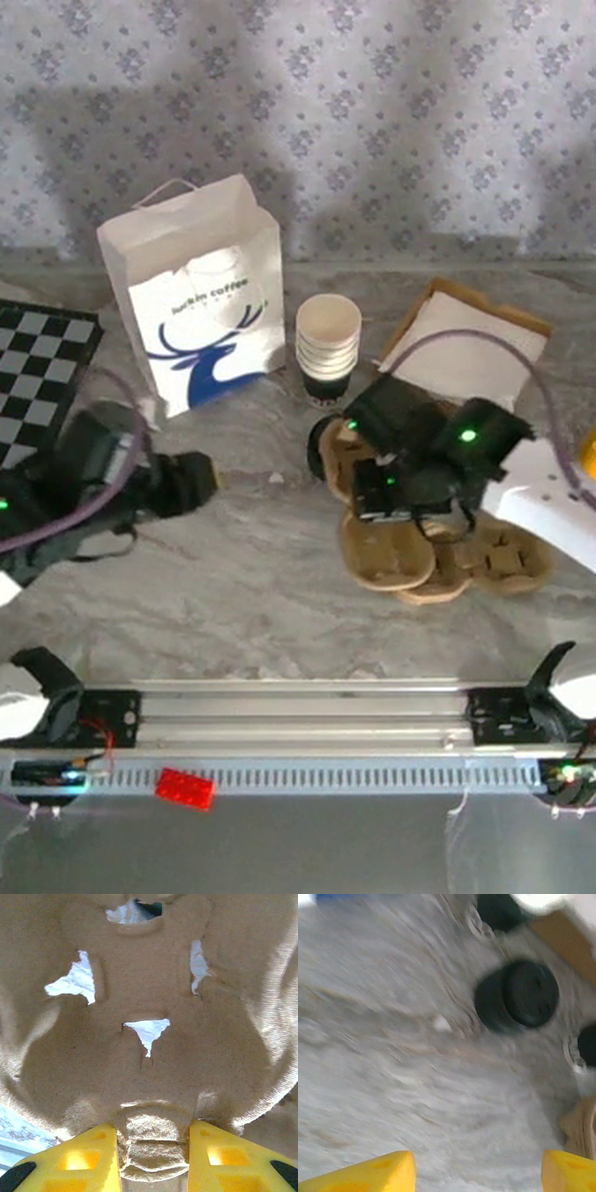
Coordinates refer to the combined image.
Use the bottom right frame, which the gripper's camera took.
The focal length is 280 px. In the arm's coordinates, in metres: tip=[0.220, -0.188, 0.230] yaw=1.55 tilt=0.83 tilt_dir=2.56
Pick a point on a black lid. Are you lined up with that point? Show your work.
Black lid: at (517, 994)
Going straight down, the gripper lands at: (369, 1139)
Offset right in the picture: about 0.133 m
Offset up in the picture: about 0.156 m
Picture right, in the arm's axes = (cos(yaw), sin(yaw)) = (cos(1.55), sin(1.55)) = (0.021, 1.000)
Picture up, in the arm's axes = (-sin(yaw), cos(yaw)) = (-1.000, 0.021)
Move = offset right * picture right + offset up * picture up = 0.133 * (0.021, 1.000) + 0.156 * (-1.000, 0.021) = (-0.153, 0.136) m
New position = tip + move = (0.220, -0.188) + (-0.153, 0.136) = (0.067, -0.052) m
Distance to move = sqrt((-0.153)^2 + 0.136^2) = 0.205 m
Lined up (within 0.02 m)? 0.205 >= 0.02, so no
